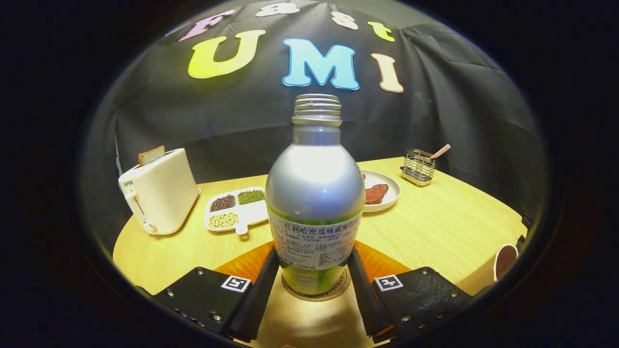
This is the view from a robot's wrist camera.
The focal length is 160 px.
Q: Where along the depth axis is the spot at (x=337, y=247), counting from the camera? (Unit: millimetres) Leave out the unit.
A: 91
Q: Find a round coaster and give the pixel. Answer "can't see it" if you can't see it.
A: (x=314, y=294)
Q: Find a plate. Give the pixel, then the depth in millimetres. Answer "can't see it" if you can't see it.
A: (x=393, y=186), 364 millimeters
